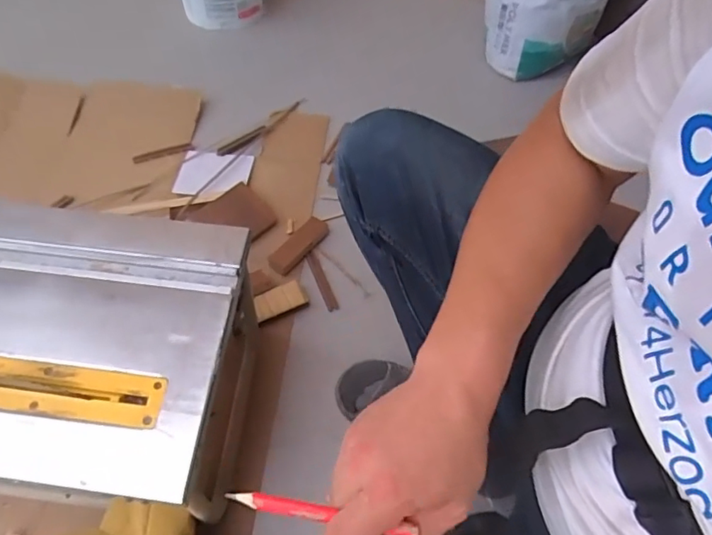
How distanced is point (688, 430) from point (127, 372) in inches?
18.12

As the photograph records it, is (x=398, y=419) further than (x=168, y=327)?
No

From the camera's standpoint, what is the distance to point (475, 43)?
149.6 centimetres

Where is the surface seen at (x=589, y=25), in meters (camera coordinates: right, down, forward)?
(0.510, -0.538, 1.177)

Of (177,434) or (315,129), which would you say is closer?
(177,434)

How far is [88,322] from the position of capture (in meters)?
0.542

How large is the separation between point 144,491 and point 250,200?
0.598m

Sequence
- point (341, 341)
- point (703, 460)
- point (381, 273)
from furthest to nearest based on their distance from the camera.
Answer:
point (341, 341) → point (381, 273) → point (703, 460)

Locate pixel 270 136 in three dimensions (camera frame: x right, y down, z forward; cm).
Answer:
(-18.6, -28.2, 109.1)

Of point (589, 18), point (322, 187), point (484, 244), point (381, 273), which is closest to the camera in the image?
point (484, 244)

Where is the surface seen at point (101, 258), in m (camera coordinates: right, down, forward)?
(-0.298, -0.011, 0.586)

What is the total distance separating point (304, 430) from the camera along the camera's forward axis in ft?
2.616

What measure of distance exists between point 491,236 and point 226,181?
0.719 m

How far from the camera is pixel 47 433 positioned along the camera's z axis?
1.577ft

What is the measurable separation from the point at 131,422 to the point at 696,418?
1.449 ft

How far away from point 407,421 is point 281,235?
64.9cm

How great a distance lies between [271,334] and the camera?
854 mm

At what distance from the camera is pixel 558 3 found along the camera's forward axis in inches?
44.60

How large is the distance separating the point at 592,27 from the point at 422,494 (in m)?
1.186

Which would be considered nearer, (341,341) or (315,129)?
(341,341)

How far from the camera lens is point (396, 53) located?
1606 mm

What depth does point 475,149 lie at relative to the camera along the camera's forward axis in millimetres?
561

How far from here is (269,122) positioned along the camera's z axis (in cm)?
112.5
